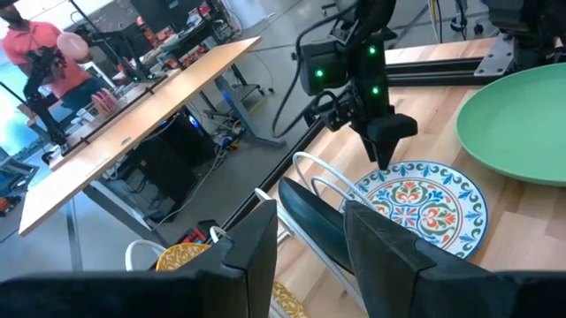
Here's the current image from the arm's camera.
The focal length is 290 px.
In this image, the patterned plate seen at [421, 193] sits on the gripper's right.
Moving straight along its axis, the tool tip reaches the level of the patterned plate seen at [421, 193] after 29.7 cm.
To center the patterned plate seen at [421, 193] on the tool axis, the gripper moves 19.6 cm to the right and 14.0 cm down.
